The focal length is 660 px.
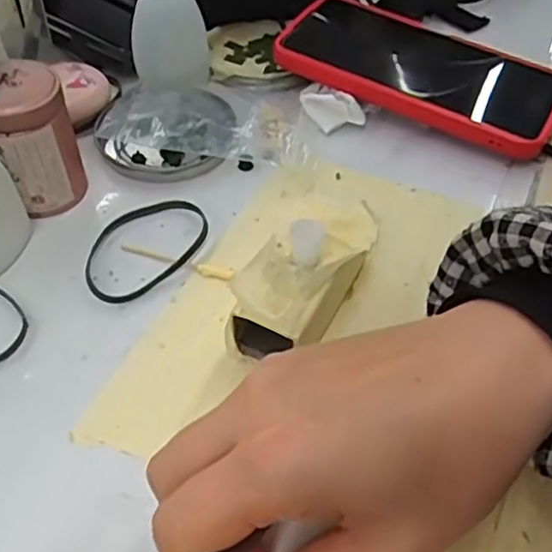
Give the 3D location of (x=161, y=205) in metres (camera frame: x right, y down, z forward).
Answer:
(-0.060, -0.037, 0.349)

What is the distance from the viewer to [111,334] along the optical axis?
11.67 inches

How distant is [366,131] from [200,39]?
0.12 metres

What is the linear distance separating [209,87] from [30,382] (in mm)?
219

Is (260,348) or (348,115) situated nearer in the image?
(260,348)

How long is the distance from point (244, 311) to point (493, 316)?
9.5cm

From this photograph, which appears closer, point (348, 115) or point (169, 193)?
point (169, 193)

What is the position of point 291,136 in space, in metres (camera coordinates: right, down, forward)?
(0.008, -0.078, 0.373)

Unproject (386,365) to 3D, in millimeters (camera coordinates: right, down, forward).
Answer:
(33, 27, 196)

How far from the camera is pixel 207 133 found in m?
0.37

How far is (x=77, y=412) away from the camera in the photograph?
27.1 cm

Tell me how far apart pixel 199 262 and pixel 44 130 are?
9.5 cm

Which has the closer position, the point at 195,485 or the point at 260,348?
the point at 195,485

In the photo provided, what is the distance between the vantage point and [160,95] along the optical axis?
0.41m

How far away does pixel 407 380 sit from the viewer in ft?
0.62

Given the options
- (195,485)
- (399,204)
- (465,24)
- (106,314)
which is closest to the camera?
(195,485)

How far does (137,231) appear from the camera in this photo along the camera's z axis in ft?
1.11

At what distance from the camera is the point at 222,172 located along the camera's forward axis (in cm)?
36.7

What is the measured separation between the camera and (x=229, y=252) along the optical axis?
0.33m

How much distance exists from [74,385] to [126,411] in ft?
0.09

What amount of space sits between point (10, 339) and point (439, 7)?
37.7 cm

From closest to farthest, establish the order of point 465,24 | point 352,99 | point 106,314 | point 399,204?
point 106,314, point 399,204, point 352,99, point 465,24

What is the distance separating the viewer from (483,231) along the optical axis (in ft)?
0.76
